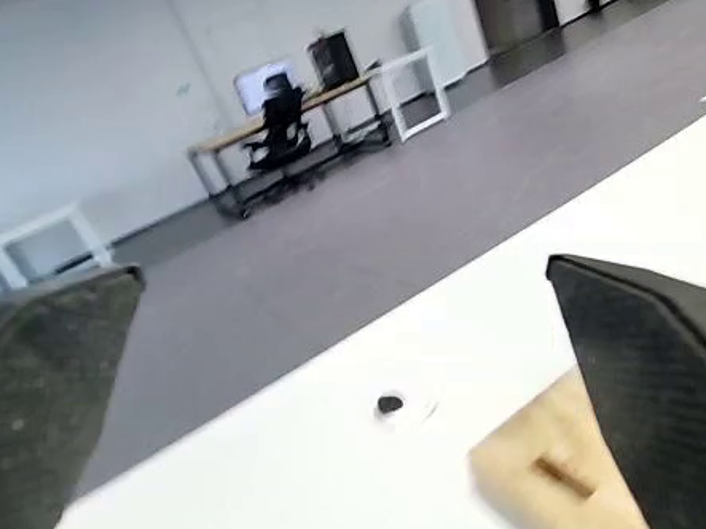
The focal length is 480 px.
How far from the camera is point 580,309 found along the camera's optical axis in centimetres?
9.0

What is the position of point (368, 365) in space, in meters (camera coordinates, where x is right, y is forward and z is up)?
(0.016, 0.502, -0.104)

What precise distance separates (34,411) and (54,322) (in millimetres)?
12

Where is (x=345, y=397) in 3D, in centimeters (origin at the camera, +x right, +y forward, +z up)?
(-0.8, 46.9, -12.9)

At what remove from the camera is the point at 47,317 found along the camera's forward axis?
0.06 meters

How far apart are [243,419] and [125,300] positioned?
1.427ft

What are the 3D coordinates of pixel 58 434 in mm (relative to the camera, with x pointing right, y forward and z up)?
(-41, 65, -24)

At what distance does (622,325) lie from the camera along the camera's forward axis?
0.253ft

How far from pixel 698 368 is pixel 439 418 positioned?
36.7 centimetres

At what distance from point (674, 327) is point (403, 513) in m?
0.32

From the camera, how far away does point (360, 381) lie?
0.48 metres

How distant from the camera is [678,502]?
2.60 inches

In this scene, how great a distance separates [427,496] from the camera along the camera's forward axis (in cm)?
34.7

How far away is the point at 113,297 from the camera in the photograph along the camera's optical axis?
83 millimetres

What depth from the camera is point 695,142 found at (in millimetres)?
718

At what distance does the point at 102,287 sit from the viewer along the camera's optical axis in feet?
0.26
